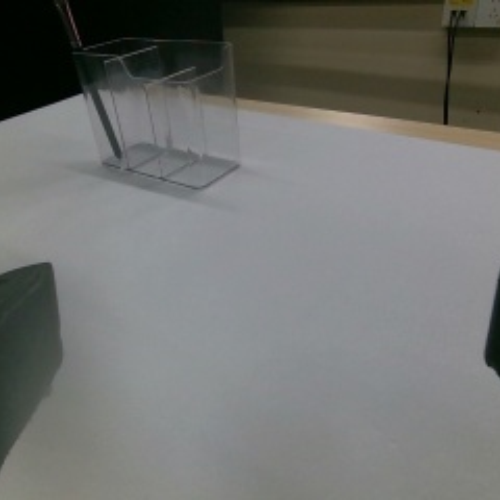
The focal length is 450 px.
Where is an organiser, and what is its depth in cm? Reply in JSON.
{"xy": [157, 82], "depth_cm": 32.8}
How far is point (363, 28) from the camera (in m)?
1.400
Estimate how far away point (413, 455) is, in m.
0.163
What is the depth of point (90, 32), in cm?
98.8
